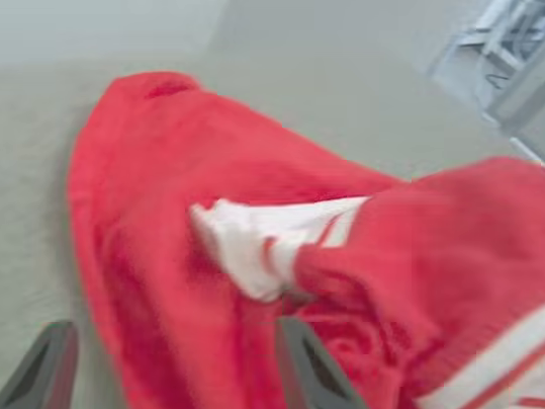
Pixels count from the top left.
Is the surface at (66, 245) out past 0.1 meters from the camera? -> Yes.
